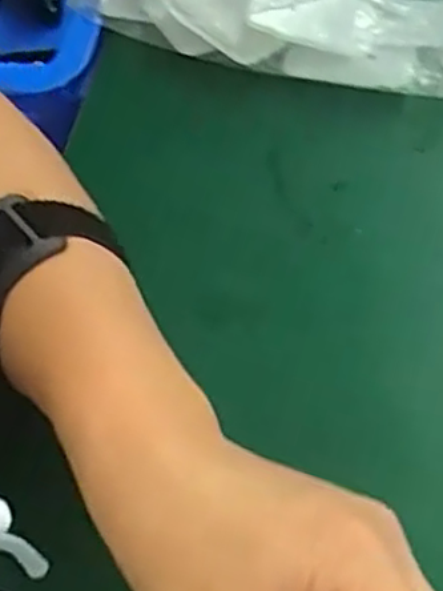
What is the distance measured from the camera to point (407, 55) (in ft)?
1.30

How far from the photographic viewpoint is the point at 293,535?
214 mm

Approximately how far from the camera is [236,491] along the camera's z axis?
8.87 inches

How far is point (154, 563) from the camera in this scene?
0.738 ft

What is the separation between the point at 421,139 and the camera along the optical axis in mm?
391

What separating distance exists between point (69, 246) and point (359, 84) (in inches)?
7.49

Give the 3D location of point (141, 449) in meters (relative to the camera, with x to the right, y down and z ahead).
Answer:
(-0.022, 0.043, 0.234)

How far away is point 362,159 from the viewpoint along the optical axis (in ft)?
1.32

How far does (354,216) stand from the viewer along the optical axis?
40.5cm

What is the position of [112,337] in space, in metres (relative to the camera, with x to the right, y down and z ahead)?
(-0.035, 0.013, 0.264)

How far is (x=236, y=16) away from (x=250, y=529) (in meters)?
0.28

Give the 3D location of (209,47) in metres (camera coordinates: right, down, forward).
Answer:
(-0.006, -0.131, 0.411)

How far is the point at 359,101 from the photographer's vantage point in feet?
1.31

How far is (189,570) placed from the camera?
0.720 feet
